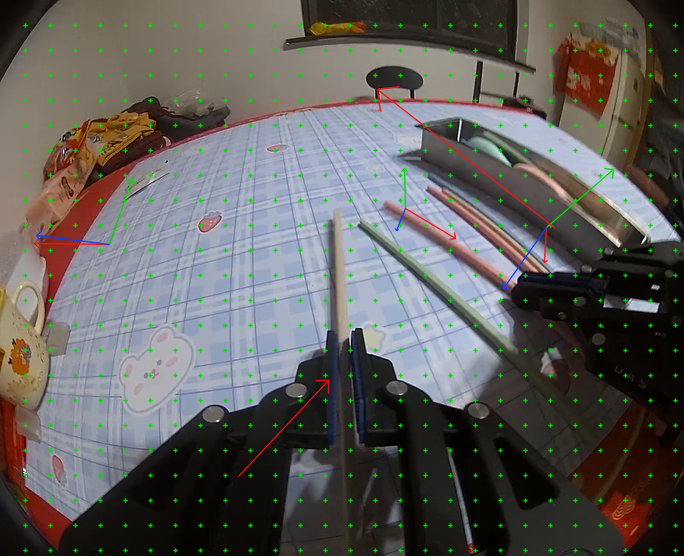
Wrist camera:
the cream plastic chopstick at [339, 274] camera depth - 16.3 centimeters
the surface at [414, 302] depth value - 15.1 centimeters
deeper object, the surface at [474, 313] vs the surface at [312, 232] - the surface at [312, 232]
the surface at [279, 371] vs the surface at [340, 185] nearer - the surface at [279, 371]
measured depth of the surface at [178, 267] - 18.3 centimeters
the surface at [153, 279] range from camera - 17.5 centimeters
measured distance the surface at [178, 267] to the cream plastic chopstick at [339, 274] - 13.2 centimeters
